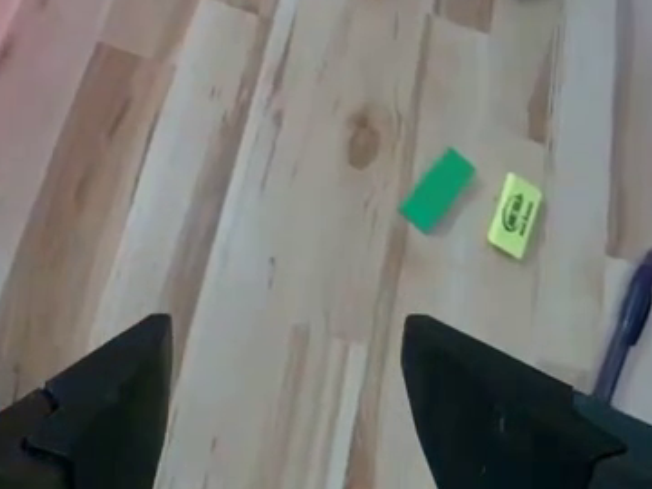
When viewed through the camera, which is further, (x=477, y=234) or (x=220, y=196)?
(x=477, y=234)

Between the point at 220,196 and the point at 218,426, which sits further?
the point at 220,196

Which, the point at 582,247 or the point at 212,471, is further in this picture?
the point at 582,247

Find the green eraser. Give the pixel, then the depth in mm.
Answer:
(437, 192), 337 mm

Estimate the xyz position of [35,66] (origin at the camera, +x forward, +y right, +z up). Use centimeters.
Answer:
(28.2, -14.9, 9.2)

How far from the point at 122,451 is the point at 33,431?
0.015m

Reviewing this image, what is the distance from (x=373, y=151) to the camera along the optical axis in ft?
1.093

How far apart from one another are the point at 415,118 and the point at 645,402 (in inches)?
7.92

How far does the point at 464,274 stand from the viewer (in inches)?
13.02

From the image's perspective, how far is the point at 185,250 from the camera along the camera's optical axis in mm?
284

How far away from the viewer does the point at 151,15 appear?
1.019 ft

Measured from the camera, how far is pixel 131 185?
0.927ft

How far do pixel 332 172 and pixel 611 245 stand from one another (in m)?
0.173

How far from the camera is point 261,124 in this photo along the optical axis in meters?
0.315

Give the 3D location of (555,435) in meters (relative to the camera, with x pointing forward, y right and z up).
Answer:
(0.069, 0.025, -0.021)

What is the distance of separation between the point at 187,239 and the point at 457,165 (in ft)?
0.522

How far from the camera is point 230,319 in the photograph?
0.926 feet

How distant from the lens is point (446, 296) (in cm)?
32.4
